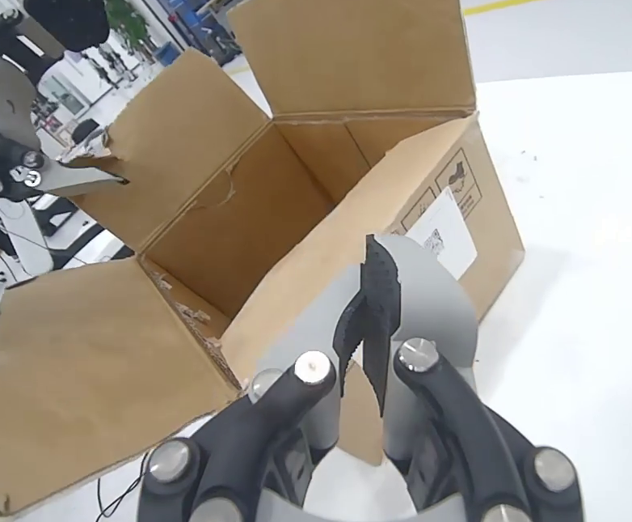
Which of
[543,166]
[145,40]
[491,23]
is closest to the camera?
[543,166]

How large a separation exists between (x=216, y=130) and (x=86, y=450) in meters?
0.31

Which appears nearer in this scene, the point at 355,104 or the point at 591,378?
the point at 591,378

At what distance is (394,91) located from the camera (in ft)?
0.97

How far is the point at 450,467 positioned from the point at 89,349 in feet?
0.88

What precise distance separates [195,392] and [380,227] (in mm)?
140

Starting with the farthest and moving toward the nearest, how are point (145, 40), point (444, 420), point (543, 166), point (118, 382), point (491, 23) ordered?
point (145, 40) → point (491, 23) → point (543, 166) → point (118, 382) → point (444, 420)

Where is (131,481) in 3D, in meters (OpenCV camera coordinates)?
(-0.644, 0.766, 1.401)

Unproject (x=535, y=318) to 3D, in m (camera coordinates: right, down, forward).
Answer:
(0.182, 0.049, 0.302)

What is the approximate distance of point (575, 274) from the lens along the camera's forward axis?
11.90 inches

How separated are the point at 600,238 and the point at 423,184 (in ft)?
0.65

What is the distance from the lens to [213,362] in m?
0.25

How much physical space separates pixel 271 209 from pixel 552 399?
33.6cm

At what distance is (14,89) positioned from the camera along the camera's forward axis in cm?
27.2

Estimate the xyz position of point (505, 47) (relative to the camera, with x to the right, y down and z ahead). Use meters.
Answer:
(0.905, -1.040, 1.763)

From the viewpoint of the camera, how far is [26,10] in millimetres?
252

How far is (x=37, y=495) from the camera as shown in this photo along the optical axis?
0.17m

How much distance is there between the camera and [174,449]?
0.239 ft

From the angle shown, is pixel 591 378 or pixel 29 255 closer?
pixel 591 378

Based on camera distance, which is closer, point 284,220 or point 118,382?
point 118,382

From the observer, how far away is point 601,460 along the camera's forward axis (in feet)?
0.72

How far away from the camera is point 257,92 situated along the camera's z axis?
11.450 ft

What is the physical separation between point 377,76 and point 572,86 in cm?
32.3
